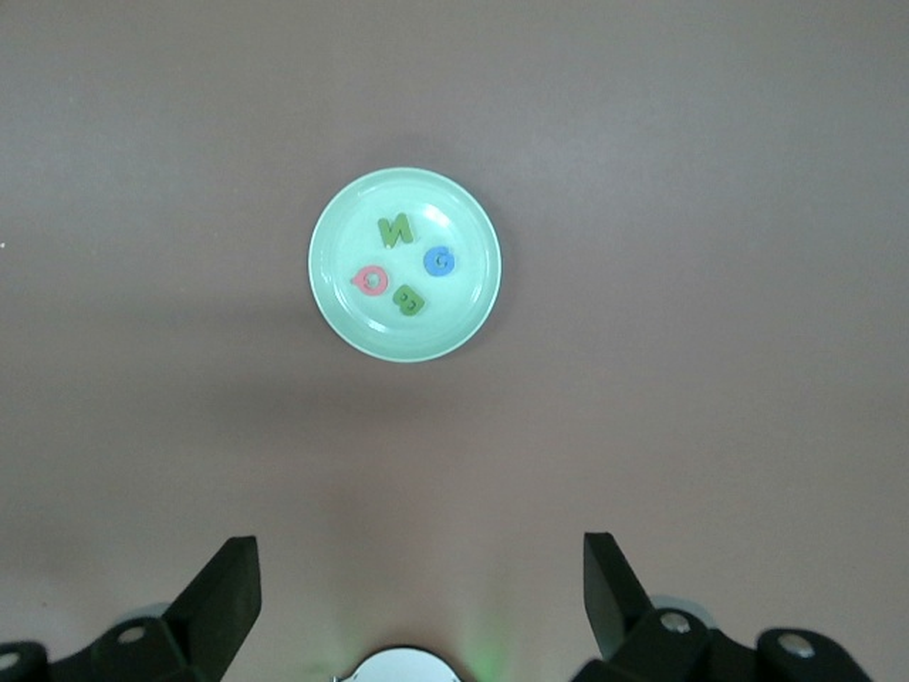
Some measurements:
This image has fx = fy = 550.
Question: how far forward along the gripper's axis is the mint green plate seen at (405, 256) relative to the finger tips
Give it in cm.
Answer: 43.5

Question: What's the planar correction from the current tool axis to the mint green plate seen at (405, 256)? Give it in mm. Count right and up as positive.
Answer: -40, 102

